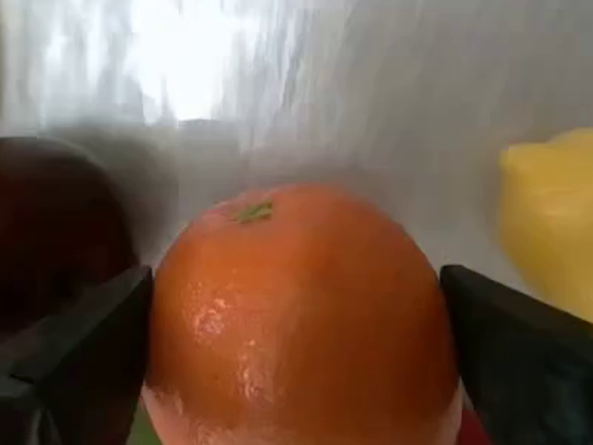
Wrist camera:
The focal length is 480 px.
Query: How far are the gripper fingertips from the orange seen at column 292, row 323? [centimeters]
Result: Approx. 3.2cm.
